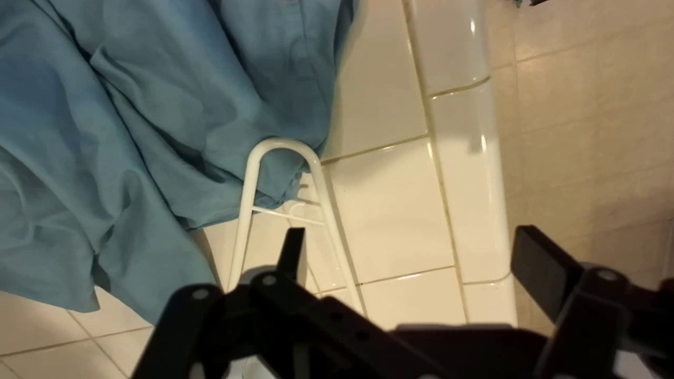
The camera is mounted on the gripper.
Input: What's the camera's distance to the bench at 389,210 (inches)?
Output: Roughly 10.7 inches.
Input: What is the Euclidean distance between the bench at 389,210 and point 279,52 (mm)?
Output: My estimate is 131 millimeters.
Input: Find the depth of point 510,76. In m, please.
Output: It's roughly 1.092 meters from the lens.
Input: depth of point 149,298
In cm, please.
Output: I'd estimate 30.0 centimeters.
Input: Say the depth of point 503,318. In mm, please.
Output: 318 millimeters from the camera.
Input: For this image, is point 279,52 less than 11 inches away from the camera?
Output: yes
